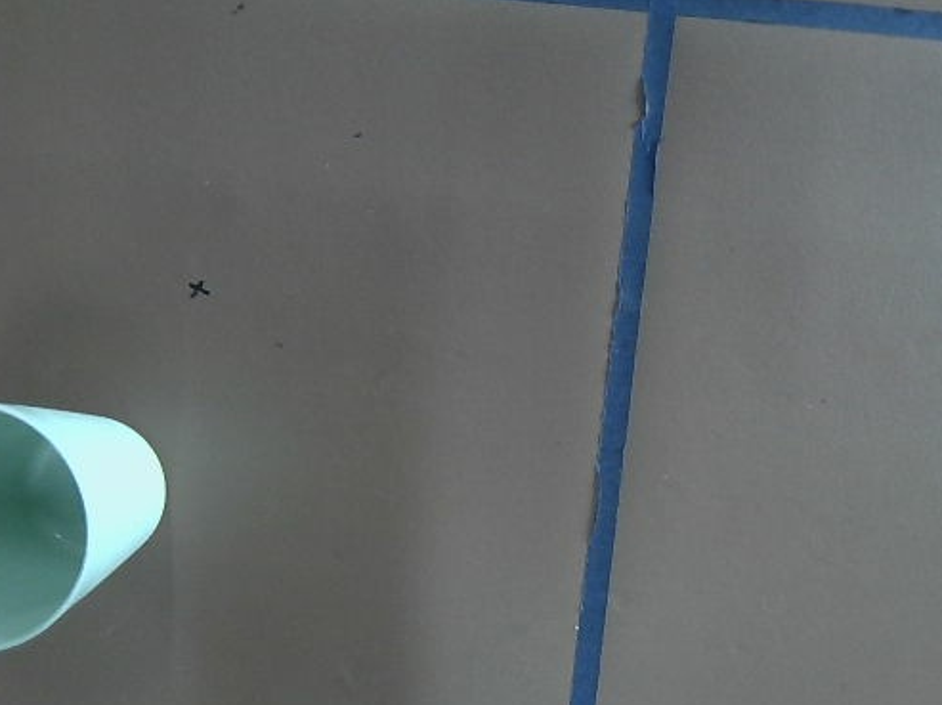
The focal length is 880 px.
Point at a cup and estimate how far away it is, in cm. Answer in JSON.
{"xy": [20, 503], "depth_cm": 33.5}
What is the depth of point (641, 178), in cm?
33.3
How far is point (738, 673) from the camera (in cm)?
34.6
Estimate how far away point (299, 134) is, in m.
0.335
